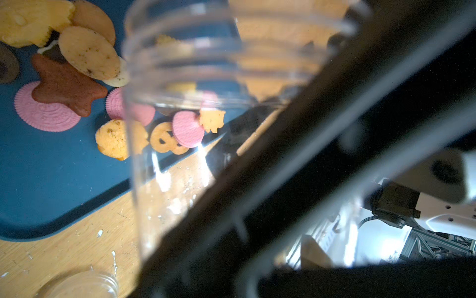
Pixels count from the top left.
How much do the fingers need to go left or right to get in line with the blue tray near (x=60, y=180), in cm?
Left by 18 centimetres.
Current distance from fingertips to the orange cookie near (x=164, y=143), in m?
0.16 metres.
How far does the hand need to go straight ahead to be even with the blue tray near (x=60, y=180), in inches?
3 inches.
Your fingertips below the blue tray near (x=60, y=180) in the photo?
Yes.
